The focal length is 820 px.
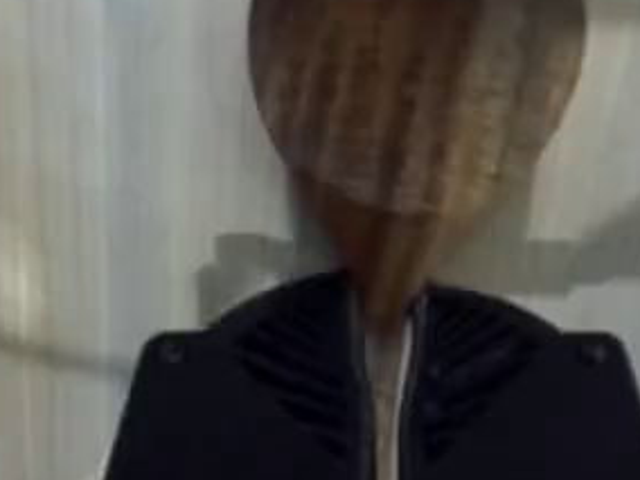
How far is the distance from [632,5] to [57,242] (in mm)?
149

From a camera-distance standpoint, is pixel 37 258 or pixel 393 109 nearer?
pixel 393 109

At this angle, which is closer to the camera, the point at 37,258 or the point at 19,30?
the point at 19,30

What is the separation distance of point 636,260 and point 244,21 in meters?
0.110

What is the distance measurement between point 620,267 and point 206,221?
0.340 ft

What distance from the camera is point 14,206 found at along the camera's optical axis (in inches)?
8.29

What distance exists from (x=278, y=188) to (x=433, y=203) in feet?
0.125

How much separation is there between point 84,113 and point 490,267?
0.343ft

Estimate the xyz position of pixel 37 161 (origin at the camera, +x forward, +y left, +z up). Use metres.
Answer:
(0.205, 0.068, 0.019)

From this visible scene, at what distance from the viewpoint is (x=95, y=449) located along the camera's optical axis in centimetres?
24.2

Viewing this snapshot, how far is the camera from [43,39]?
191 mm

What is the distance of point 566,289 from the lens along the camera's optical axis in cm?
20.5

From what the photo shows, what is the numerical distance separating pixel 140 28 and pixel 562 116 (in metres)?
0.097

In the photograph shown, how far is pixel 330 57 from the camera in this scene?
0.564 feet

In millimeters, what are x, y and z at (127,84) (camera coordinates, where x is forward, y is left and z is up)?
(194, 44, 36)

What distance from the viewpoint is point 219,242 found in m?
0.209

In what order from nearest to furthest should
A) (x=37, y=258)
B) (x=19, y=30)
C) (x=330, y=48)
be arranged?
(x=330, y=48) → (x=19, y=30) → (x=37, y=258)

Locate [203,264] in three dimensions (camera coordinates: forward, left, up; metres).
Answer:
(0.212, 0.029, -0.006)

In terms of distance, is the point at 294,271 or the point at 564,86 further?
the point at 294,271

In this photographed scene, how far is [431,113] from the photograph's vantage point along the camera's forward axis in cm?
17.4

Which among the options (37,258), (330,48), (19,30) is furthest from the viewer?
(37,258)

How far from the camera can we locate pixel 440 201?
0.199m

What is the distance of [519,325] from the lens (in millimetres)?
163
